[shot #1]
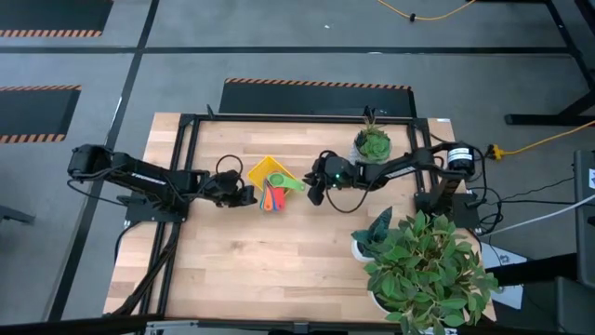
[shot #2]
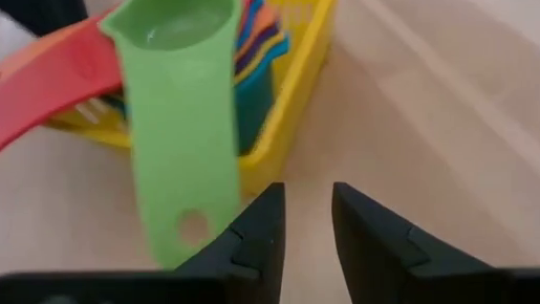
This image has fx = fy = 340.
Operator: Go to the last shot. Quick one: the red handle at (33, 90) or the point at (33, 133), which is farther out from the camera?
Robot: The point at (33, 133)
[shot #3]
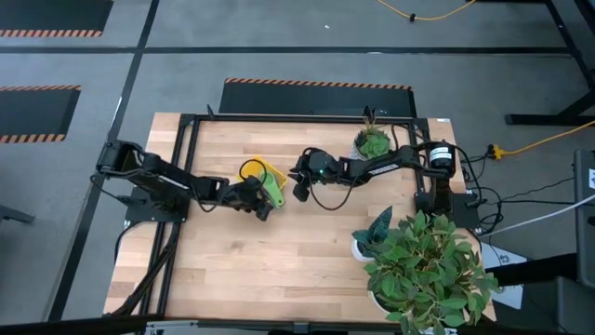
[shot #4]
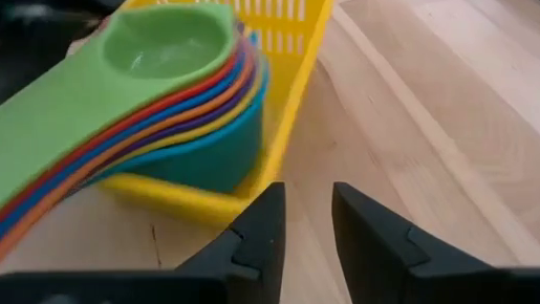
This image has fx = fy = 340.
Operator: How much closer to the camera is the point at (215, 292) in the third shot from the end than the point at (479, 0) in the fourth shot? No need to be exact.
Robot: 22 cm
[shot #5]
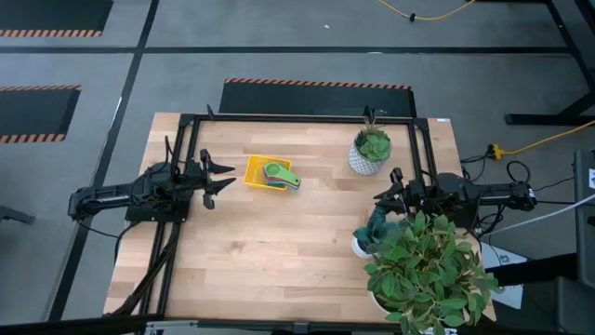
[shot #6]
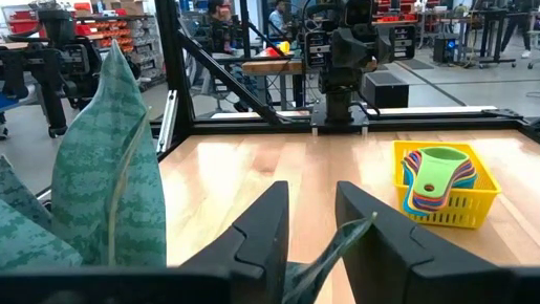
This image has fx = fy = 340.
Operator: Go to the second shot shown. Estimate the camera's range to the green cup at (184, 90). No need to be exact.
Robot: 11 cm
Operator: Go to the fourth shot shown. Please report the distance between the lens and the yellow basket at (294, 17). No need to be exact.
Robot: 20 cm
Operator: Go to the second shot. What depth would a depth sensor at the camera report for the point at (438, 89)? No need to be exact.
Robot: 19 cm
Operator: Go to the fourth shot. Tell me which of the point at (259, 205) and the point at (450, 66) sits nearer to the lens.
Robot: The point at (259, 205)
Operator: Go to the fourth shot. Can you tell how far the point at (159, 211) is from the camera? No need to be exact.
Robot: 17 cm
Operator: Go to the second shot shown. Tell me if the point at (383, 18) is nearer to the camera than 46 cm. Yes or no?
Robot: Yes
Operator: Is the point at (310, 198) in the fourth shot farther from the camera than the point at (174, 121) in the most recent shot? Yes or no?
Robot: No
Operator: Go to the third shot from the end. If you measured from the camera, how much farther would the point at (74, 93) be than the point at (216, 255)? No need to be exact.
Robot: 7 cm
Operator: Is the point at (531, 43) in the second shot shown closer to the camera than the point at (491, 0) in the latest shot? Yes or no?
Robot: Yes
